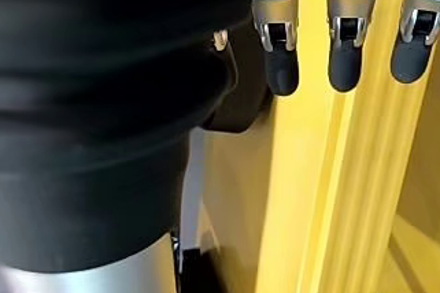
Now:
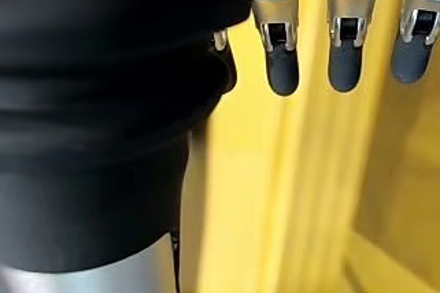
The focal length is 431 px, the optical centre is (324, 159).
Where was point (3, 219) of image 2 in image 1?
on the gripper
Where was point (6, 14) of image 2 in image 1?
on the gripper
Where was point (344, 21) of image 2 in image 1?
on the gripper
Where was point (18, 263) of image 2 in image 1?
on the gripper
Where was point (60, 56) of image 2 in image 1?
on the gripper
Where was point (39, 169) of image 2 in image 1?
on the gripper
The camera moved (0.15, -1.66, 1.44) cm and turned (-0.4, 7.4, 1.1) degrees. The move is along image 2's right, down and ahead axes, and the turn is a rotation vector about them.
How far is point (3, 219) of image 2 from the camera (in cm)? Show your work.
In image 1: it moves with the camera, so can't triangulate
Depth ≈ 6.1 cm
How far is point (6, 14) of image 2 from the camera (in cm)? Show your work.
In image 1: it moves with the camera, so can't triangulate
Depth ≈ 4.5 cm
